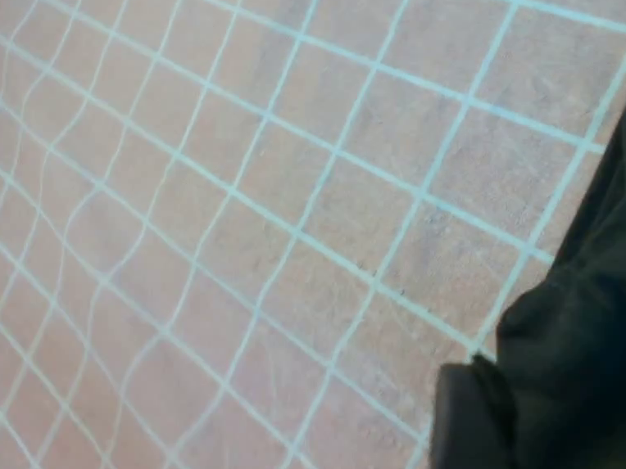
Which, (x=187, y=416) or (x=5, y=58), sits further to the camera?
(x=5, y=58)

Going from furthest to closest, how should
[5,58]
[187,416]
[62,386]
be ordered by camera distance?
[5,58], [62,386], [187,416]

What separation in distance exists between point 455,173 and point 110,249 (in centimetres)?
21.6

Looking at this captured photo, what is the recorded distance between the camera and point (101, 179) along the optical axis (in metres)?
0.426

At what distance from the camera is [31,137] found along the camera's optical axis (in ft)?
1.587

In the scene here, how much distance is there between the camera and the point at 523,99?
261mm

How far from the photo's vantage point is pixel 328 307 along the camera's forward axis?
12.05 inches

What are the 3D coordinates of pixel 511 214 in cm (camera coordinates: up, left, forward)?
(0.7, -6.9, 25.8)

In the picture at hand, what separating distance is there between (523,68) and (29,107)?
1.139 feet

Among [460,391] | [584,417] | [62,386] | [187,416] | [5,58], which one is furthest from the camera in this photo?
[5,58]

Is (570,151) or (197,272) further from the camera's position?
(197,272)

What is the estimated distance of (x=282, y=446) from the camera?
312mm

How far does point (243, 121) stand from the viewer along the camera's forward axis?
355 millimetres

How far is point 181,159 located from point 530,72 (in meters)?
0.189

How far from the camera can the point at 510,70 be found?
0.266 m

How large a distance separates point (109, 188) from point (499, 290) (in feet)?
0.806

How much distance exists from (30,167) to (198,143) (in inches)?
6.43

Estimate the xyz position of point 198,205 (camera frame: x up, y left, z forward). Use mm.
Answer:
(14, 57, 368)

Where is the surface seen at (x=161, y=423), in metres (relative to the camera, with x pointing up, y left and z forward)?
(-0.092, 0.074, 0.365)

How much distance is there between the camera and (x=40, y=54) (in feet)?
1.608

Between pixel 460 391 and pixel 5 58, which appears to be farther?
pixel 5 58

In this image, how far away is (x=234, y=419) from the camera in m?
0.333
